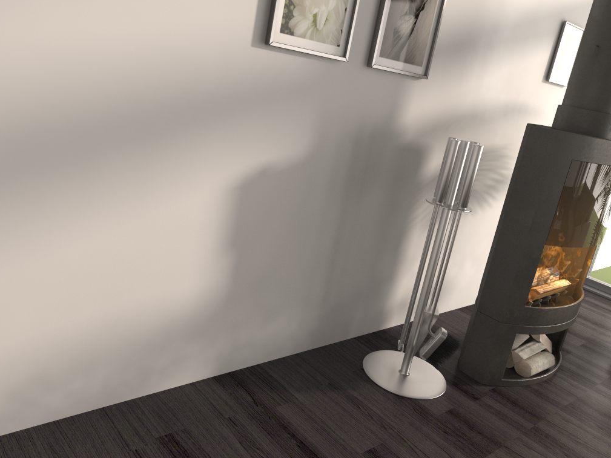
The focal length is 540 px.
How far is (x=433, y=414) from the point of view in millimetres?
2298

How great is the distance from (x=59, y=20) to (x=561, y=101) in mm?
3084

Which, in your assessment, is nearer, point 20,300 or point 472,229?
point 20,300

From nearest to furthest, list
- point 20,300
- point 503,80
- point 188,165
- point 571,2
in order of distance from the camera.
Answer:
point 20,300 → point 188,165 → point 503,80 → point 571,2

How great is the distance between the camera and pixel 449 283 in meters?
3.29

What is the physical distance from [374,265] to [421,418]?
2.56ft

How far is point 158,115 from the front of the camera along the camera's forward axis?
5.60 ft

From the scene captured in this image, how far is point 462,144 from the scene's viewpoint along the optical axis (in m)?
2.24

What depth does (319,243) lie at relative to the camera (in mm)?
2406

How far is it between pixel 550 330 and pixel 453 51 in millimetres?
1426

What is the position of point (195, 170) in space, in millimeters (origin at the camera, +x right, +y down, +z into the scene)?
(-382, -205, 1864)

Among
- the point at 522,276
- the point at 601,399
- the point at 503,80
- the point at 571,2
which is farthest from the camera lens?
the point at 571,2

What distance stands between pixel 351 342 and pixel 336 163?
991mm

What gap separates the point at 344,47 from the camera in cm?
209

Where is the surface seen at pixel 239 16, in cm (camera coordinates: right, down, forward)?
(-22, -71, 177)

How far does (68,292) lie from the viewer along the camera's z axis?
1.72 metres

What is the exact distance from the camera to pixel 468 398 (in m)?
2.47

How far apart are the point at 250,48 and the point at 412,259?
1559mm

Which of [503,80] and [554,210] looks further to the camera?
[503,80]

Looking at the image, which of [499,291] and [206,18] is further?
[499,291]

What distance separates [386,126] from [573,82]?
91 centimetres

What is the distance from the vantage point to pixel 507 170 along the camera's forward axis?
10.8 ft

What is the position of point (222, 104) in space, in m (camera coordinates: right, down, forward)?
(-0.29, -0.43, 1.84)
